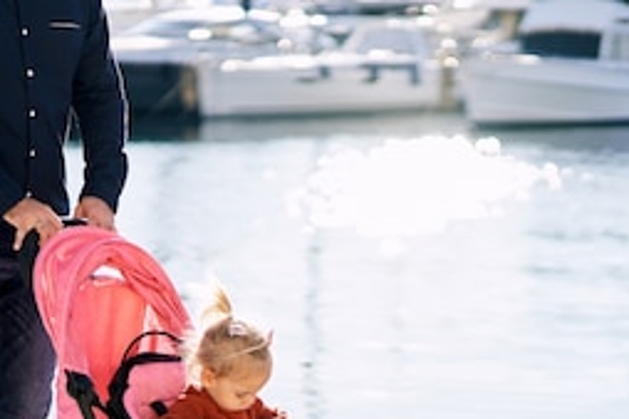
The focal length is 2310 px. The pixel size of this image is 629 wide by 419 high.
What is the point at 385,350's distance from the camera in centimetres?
1643

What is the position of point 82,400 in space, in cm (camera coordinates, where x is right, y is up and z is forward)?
(-47, -39, 473)

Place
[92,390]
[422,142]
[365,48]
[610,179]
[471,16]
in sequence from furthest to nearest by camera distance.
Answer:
[471,16] → [365,48] → [422,142] → [610,179] → [92,390]

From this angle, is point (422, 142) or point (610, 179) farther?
point (422, 142)

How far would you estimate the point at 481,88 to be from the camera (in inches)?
2034

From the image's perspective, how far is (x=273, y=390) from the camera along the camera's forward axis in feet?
47.5

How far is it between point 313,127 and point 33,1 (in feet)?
154

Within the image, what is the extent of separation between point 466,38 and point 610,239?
41.4 metres

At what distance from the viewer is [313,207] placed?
1251 inches

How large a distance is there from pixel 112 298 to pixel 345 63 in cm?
5000

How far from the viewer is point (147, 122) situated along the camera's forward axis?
169 ft

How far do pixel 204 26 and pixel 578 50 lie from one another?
936cm

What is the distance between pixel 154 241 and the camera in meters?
26.1

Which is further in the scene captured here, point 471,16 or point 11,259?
point 471,16

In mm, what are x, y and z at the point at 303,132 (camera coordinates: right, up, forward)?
(-243, 1674, 50419)

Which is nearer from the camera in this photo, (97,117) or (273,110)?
(97,117)

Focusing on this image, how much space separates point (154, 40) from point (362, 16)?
942 inches

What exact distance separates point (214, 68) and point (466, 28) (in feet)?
70.7

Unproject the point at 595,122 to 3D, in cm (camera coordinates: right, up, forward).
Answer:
(635, 196, 5222)

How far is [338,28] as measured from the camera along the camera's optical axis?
65714 millimetres

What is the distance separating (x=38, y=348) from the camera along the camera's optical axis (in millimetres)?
5324

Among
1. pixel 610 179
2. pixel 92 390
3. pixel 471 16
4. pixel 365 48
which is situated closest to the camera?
pixel 92 390

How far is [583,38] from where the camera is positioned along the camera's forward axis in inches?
2096
